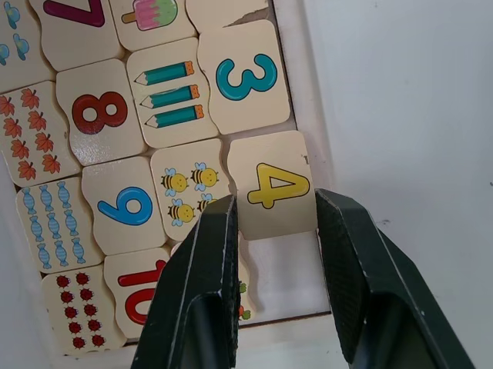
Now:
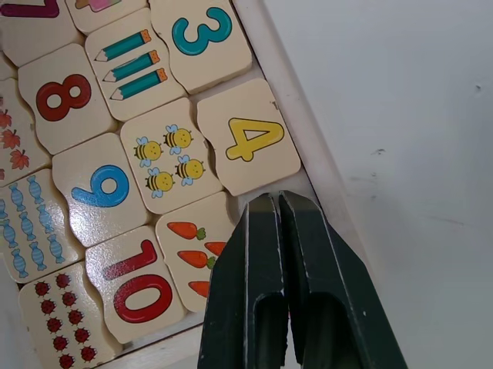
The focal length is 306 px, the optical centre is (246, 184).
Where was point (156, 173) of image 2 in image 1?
[179, 204]
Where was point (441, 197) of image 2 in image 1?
[427, 275]
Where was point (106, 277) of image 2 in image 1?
[121, 283]
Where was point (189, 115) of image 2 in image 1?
[218, 156]
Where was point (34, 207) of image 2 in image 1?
[61, 211]
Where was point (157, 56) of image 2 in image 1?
[197, 91]
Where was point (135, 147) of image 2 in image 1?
[162, 176]
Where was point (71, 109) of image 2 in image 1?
[105, 126]
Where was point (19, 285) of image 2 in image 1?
[42, 274]
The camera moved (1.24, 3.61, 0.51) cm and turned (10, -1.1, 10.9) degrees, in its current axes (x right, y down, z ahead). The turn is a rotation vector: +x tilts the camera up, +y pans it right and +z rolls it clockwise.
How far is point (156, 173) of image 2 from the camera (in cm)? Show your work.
Same point in image 1: (179, 204)
Lens distortion: small
With the camera's turn undone = (179, 204) rotated by (-10, 1.1, -10.9) degrees = (193, 271)
Shift in y = 271 - 173 = 98 px
Pixels from centre = 271 - 184 = 87 px
Depth = (focal length × move down - pixels from centre × move ahead) / shift = (306 × 3.61 - 87 × 0.51) / 98 = (1104.66 - 44.37) / 98 = 1060.29 / 98 = 10.8 cm
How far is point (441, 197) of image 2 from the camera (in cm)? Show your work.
Same point in image 1: (427, 275)
Lens distortion: small
With the camera's turn undone = (427, 275) rotated by (-10, 1.1, -10.9) degrees = (467, 298)
Shift in y = 298 - 197 = 101 px
Pixels from centre = 298 - 184 = 114 px
Depth = (focal length × move down - pixels from centre × move ahead) / shift = (306 × 3.61 - 114 × 0.51) / 101 = (1104.66 - 58.14) / 101 = 1046.52 / 101 = 10.4 cm
